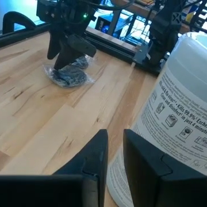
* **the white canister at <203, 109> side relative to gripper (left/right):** right
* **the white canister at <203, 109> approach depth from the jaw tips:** 3 centimeters
